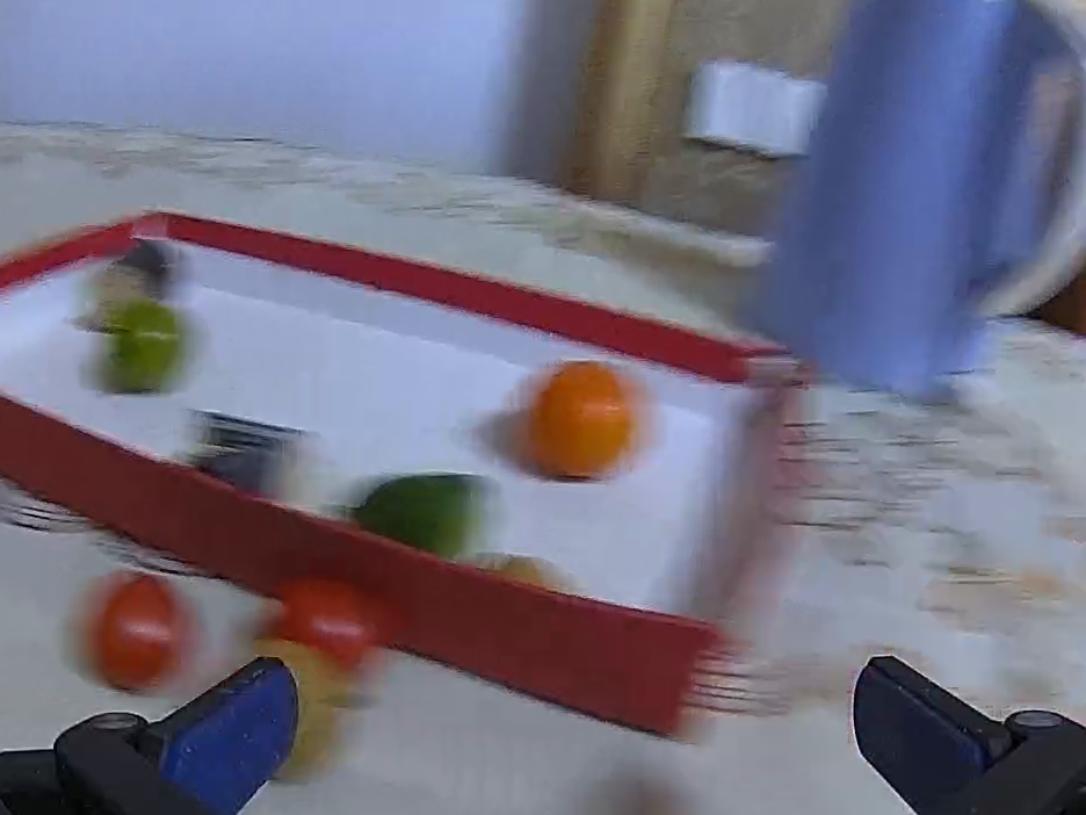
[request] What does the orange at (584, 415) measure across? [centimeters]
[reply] 3.6 centimeters
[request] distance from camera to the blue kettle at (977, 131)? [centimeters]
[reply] 38.1 centimeters
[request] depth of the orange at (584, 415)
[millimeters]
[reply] 282 millimeters
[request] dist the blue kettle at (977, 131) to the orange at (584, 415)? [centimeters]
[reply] 26.8 centimeters
